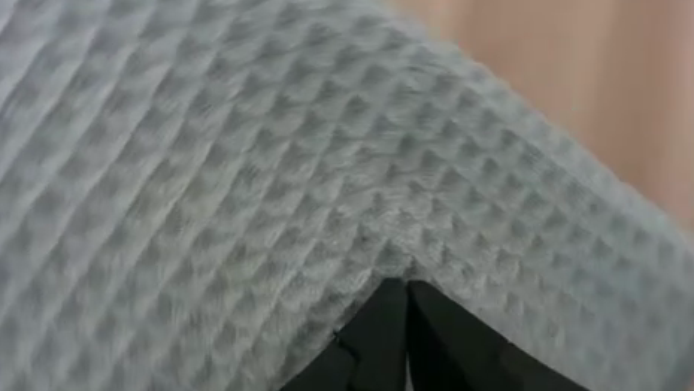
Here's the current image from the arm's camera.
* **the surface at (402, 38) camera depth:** 9.8 cm.
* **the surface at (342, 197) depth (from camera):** 10.0 cm.
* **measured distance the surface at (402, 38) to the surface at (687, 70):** 7.5 cm.
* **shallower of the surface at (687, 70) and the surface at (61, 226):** The surface at (61, 226).
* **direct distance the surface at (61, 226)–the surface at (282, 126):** 4.4 cm.
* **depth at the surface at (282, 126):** 9.7 cm.
